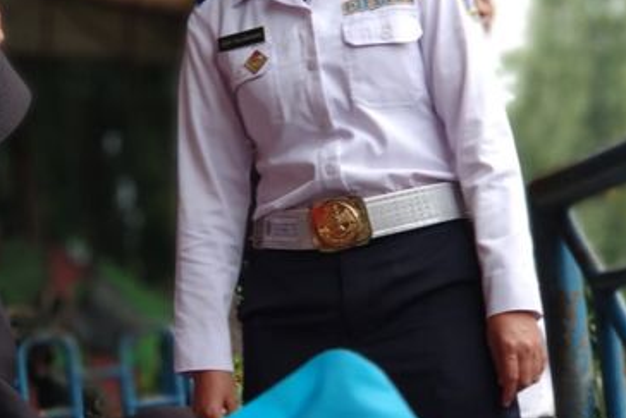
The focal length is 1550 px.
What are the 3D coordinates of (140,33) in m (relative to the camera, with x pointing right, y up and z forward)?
(-1.34, 1.36, 11.88)

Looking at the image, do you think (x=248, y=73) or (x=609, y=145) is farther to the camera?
(x=609, y=145)

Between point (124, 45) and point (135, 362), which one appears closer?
point (135, 362)

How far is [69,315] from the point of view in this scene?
884cm

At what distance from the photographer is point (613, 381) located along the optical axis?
4014mm

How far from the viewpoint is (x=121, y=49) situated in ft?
38.9

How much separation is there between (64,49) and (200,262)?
911 centimetres

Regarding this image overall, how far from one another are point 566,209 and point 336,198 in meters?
1.72

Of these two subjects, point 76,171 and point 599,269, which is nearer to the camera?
point 599,269

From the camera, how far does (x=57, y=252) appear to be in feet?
41.2

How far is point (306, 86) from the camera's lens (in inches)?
103

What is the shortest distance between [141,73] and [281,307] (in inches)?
405

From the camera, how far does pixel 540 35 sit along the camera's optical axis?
33.4 metres

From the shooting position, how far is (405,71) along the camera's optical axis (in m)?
2.62

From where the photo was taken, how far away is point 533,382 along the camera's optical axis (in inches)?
99.6

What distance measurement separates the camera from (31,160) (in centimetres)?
1214

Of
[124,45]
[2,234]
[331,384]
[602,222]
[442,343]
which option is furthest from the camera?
[602,222]

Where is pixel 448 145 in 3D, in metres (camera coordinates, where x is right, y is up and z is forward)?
(0.23, 0.11, 2.64)

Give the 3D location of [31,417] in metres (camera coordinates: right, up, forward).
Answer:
(-0.39, -0.29, 2.15)

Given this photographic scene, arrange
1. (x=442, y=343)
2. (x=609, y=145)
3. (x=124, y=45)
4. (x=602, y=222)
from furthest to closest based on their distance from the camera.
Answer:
1. (x=602, y=222)
2. (x=124, y=45)
3. (x=609, y=145)
4. (x=442, y=343)

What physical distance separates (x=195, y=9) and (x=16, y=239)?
7.60 meters

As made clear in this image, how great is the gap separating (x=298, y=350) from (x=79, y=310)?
8.80 meters

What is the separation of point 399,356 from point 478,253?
0.21 meters
